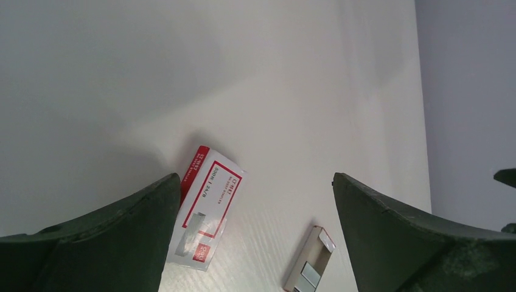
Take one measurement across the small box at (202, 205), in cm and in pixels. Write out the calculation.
True span ≈ 6.8 cm
Edges: (179, 264), (222, 156)
Apparent span = √((222 - 179)² + (264 - 156)²) = 116 px
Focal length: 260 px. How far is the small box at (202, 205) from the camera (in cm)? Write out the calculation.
Distance = focal length × true span / apparent span = 260 × 6.8 / 116 = 15.2 cm
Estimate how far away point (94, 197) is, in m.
0.125
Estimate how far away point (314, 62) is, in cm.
24.8
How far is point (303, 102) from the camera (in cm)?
23.8
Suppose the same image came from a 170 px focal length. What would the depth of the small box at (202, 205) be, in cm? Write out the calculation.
Distance = focal length × true span / apparent span = 170 × 6.8 / 116 = 10.0 cm
